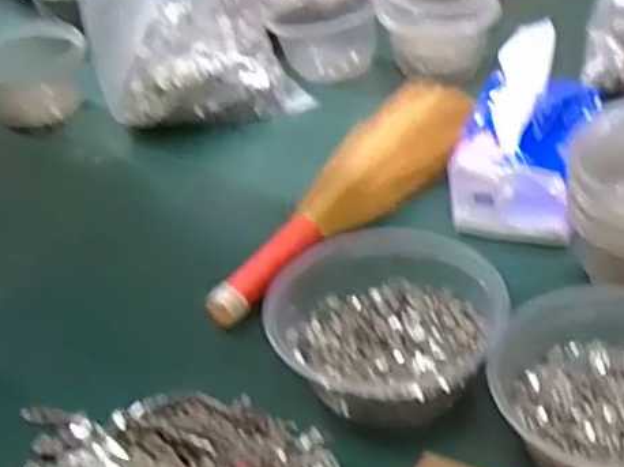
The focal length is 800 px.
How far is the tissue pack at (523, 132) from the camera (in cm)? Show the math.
Edges: (549, 19), (496, 240)
Actual size ≈ 17.2 cm
Apparent size = √((549 - 496)² + (240 - 19)²) = 227 px
Depth = focal length × actual size / apparent size = 800 × 17.2 / 227 = 60.6 cm
